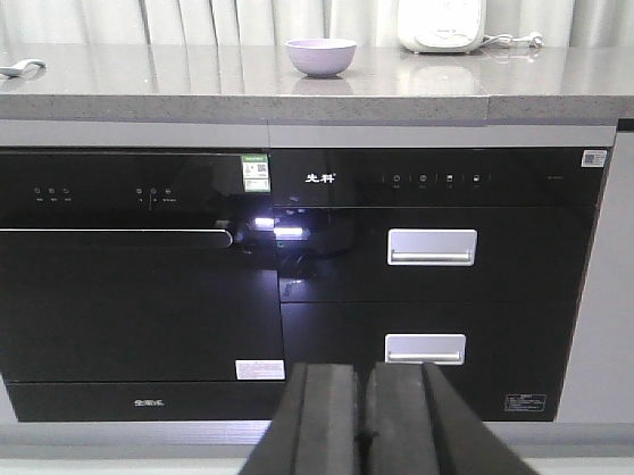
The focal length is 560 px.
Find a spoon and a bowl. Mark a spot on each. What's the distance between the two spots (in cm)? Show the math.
Spoon: pixel (14, 71), depth: about 103.0 cm
Bowl: pixel (319, 57), depth: about 101.1 cm
Difference in the image plane: about 55.7 cm
Depth difference = 103.0 - 101.1 = 1.9 cm
Distance = sqrt(difference in the image plane^2 + depth difference^2) = sqrt(55.7^2 + 1.9^2) = 55.7 cm
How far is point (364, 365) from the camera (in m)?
1.17
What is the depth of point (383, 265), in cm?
106.7
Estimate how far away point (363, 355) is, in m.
1.16
